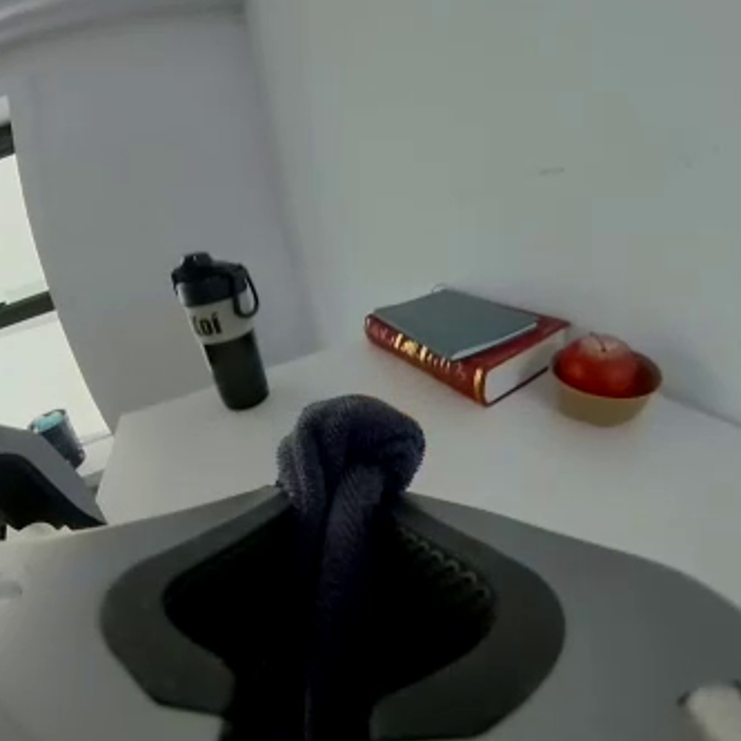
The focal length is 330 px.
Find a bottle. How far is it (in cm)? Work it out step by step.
Location: (225, 337)
Edges: (199, 252), (262, 399)
Span in pixels = √((262 − 199)² + (399 − 252)²) = 160 px
True span ≈ 21.4 cm
Depth = focal length × true span ÷ span in pixels = 330 × 21.4 ÷ 160 = 44.1 cm
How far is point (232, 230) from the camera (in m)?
1.438
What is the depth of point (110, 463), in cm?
36.7
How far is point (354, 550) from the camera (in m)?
0.089
